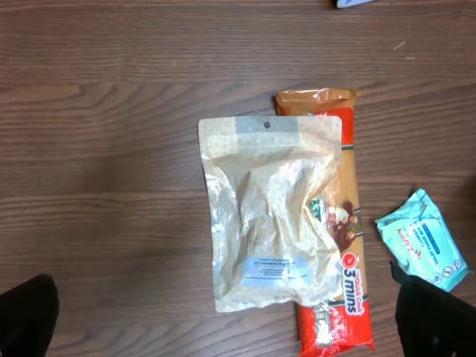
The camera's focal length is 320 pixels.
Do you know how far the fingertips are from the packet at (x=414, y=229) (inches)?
The packet at (x=414, y=229) is 15.1 inches away.
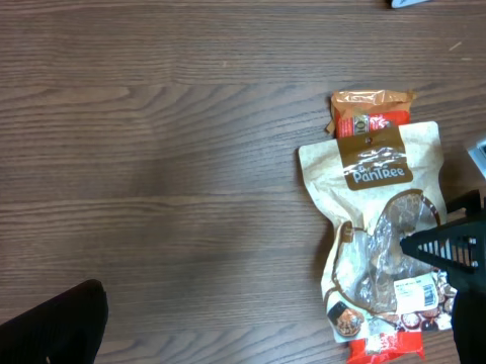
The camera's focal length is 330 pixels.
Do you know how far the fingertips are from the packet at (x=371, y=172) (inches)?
The packet at (x=371, y=172) is 11.4 inches away.
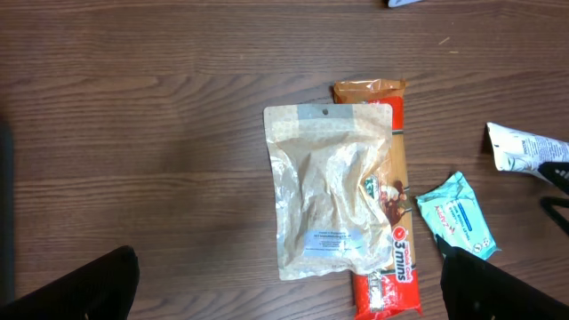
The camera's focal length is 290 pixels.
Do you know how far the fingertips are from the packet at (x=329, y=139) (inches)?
The packet at (x=329, y=139) is 10.7 inches away.
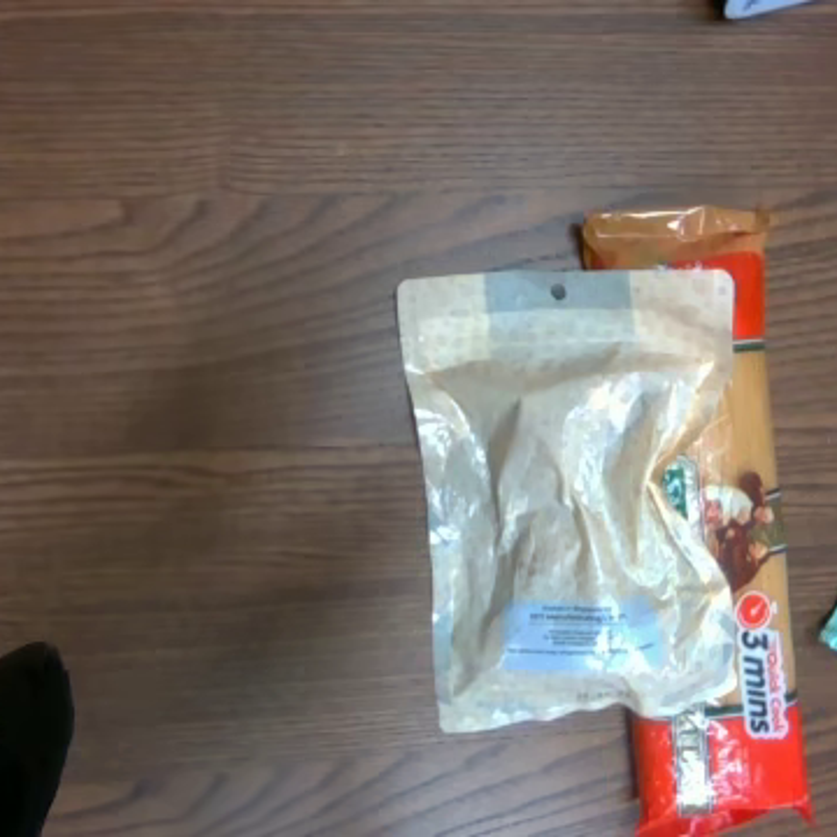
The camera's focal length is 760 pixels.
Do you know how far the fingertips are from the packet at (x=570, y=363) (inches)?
The packet at (x=570, y=363) is 11.3 inches away.
